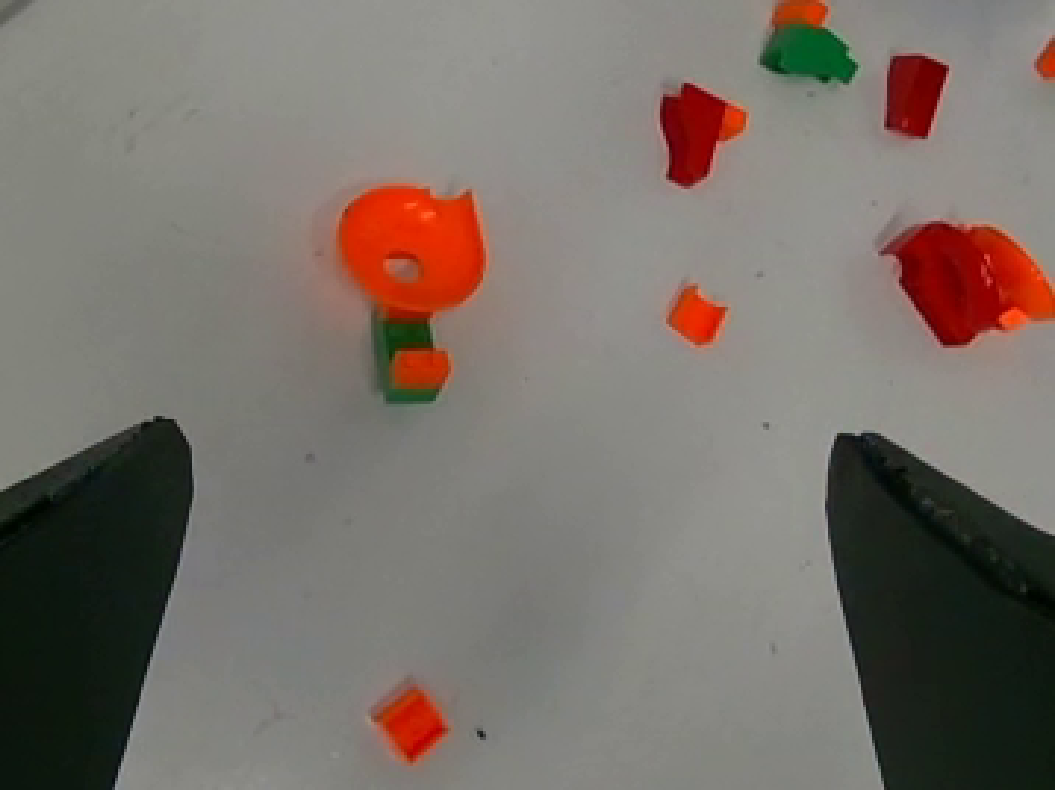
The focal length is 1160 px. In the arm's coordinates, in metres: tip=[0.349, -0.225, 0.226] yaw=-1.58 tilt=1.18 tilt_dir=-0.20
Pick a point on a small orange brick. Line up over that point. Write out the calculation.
Small orange brick: at (408, 720)
Spot straight below the gripper: (243, 540)
Gap right in the image ≈ 0.052 m
Gap up in the image ≈ -0.052 m
Image right, in the arm's axes = (cos(yaw), sin(yaw)) = (cos(-1.58), sin(-1.58)) = (-0.009, -1.000)
Image up, in the arm's axes = (-sin(yaw), cos(yaw)) = (1.000, -0.009)
Move = gap right × image right + gap up × image up = 0.052 × (-0.009, -1.000) + (-0.052) × (1.000, -0.009) = (-0.052, -0.052) m
New position = tip + move = (0.349, -0.225) + (-0.052, -0.052) = (0.297, -0.277) m
Length of the move = √((-0.052)² + (-0.052)²) = 0.074 m
Lined up already (within 0.02 m)? 0.074 ≥ 0.02, so no
